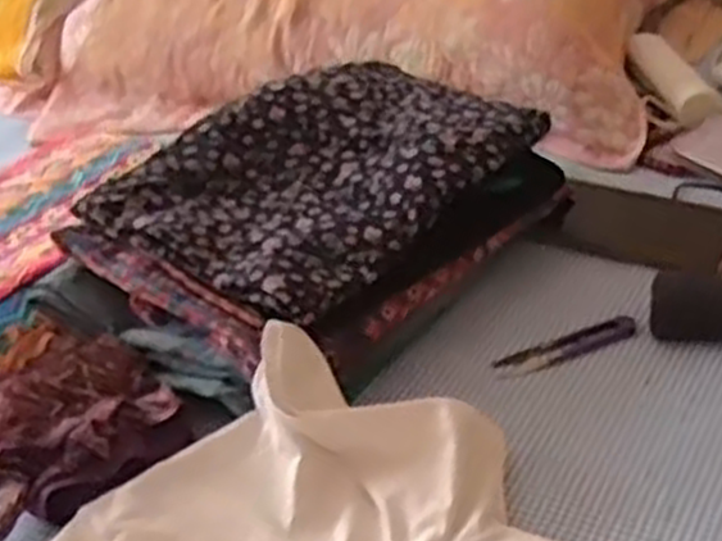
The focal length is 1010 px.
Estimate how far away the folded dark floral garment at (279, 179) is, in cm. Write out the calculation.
Edges: (68, 232), (548, 117)
Actual span: about 35.3 cm
Apparent span = sqrt((548 - 68)^2 + (232 - 117)^2) = 494 px
Depth = focal length * actual span / apparent span = 1010 * 35.3 / 494 = 72.2 cm
